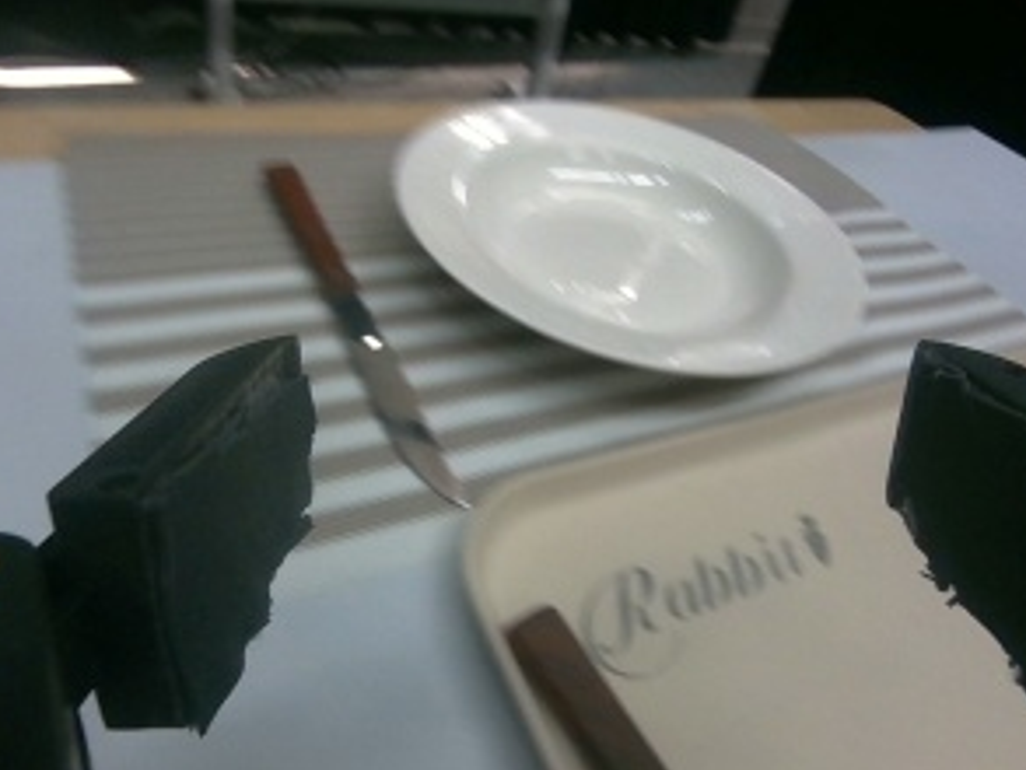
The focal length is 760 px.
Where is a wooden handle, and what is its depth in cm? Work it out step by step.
Pixel: (551, 656)
Opposite edges: (561, 719), (607, 687)
Span in the image = sqrt((607 - 561)^2 + (719 - 687)^2) = 56 px
Real span: about 1.5 cm
Depth = focal length * real span / span in the image = 760 * 1.5 / 56 = 20.4 cm
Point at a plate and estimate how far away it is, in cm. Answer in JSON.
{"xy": [628, 236], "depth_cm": 37.9}
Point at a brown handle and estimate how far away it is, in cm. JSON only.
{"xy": [288, 183], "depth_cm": 34.6}
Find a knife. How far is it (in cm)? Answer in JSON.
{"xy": [376, 362], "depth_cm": 28.2}
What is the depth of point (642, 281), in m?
0.35
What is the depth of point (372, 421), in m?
0.26
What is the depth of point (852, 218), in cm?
46.2
